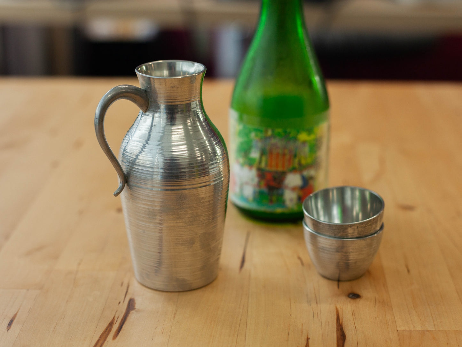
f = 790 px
- the metal sake pitcher at (x=170, y=176) distance from lens: 492 mm.
- distance the stacked metal cup at (x=342, y=230) to the metal sake pitcher at (x=170, y=176): 119 mm.
- the stacked metal cup at (x=342, y=230) camera range: 517 mm.
- the bottle label at (x=276, y=165) z-depth: 595 mm.
